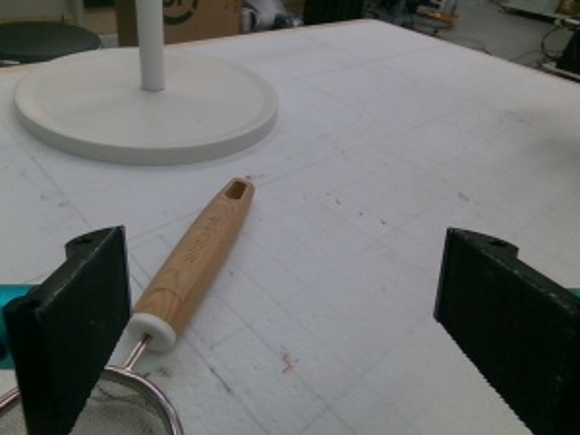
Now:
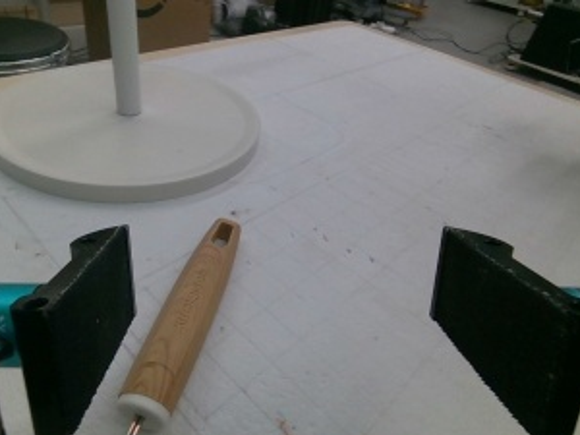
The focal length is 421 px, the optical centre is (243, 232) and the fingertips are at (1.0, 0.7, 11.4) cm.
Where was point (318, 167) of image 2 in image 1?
[334, 141]
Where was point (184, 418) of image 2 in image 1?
[190, 346]
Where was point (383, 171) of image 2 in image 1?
[400, 147]
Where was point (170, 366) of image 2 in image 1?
[178, 293]
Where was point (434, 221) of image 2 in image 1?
[448, 191]
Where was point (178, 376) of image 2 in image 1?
[186, 303]
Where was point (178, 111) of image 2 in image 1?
[200, 89]
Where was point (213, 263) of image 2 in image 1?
[225, 213]
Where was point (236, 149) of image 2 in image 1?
[254, 121]
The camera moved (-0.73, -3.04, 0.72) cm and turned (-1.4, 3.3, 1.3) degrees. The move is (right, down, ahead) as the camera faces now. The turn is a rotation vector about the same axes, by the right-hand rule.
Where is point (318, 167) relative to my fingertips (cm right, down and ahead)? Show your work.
In image 1: (334, 141)
Lens distortion: small
With the camera's turn undone = (334, 141) rotated by (1.4, -3.3, -1.3) degrees = (307, 129)
Parallax in y = 129 − 167 = -38 px
Pixels from centre = 129 − 232 = -103 px
Depth = (focal length × move down − pixels from centre × move ahead) / parallax = (421 × (-3.04) − (-103) × 0.72) / (-38) = (-1279.84 − (-74.16)) / (-38) = -1205.68 / (-38) = 31.7 cm
Right of the camera = (x − centre x) × depth / focal length = (318 − 243) × 31.7 / 421 = 5.6 cm
Down from the camera = (y − centre y) × depth / focal length = (167 − 232) × 31.7 / 421 = -4.9 cm
From the fingertips = (right, down, depth) − fingertips = (5.6, -4.9, 31.7) − (1.0, 0.7, 11.4) = (4.6, -5.6, 20.3) cm
Is that point where the fingertips would close? no
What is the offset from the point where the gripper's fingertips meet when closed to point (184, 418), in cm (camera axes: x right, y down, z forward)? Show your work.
In image 1: (190, 346)
Lens distortion: small
With the camera's turn undone = (190, 346) rotated by (1.4, -3.3, -1.3) degrees = (168, 337)
Parallax in y = 337 − 418 = -81 px
Pixels from centre = 337 − 232 = 105 px
Depth = (focal length × move down − pixels from centre × move ahead) / parallax = (421 × (-3.04) − 105 × 0.72) / (-81) = (-1279.84 − 75.6) / (-81) = -1355.44 / (-81) = 16.7 cm
Right of the camera = (x − centre x) × depth / focal length = (184 − 243) × 16.7 / 421 = -2.3 cm
Down from the camera = (y − centre y) × depth / focal length = (418 − 232) × 16.7 / 421 = 7.4 cm
From the fingertips = (right, down, depth) − fingertips = (-2.3, 7.4, 16.7) − (1.0, 0.7, 11.4) = (-3.3, 6.7, 5.3) cm
Is that point where the fingertips would close? no
